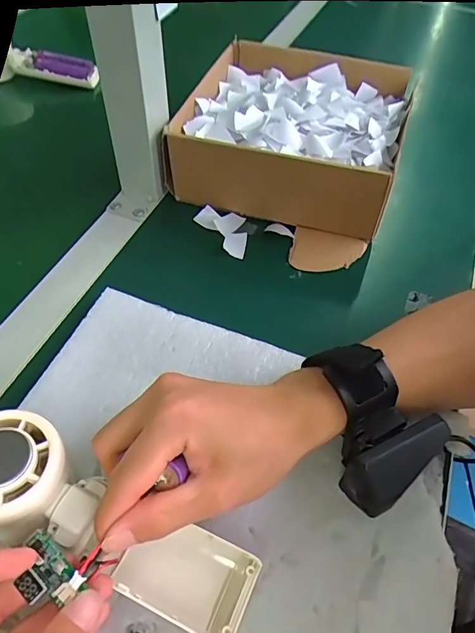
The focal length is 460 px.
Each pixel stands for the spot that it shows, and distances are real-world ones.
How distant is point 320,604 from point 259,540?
0.044 meters

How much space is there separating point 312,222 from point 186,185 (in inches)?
4.88

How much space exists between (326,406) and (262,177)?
0.735 ft

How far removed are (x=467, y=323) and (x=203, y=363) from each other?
17.6 centimetres

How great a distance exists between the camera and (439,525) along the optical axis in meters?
0.268

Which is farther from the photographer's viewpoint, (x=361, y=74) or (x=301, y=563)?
(x=361, y=74)

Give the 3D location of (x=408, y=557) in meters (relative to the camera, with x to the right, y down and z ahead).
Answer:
(0.095, 0.134, 0.257)

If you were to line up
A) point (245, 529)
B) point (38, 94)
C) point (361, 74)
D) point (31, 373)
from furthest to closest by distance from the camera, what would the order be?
point (38, 94), point (361, 74), point (31, 373), point (245, 529)

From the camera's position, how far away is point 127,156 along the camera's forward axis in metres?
0.427

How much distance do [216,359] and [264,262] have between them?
118mm

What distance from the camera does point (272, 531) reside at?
26.6cm

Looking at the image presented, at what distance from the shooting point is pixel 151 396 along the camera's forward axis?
240 millimetres

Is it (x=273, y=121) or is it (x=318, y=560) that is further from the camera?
(x=273, y=121)

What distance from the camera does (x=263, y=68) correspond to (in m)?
0.525

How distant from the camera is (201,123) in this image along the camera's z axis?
423 millimetres

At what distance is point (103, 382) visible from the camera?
32.1 cm

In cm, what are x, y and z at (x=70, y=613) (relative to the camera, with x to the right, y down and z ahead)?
(-7.2, 12.8, 20.0)

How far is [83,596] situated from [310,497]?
5.33 inches

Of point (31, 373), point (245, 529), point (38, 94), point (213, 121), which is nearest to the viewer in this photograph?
point (245, 529)

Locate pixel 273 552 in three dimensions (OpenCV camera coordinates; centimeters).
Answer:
(2.0, 13.2, 26.0)

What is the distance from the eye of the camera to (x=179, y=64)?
2.557 ft

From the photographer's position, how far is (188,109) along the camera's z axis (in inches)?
17.45

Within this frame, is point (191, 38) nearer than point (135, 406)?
No
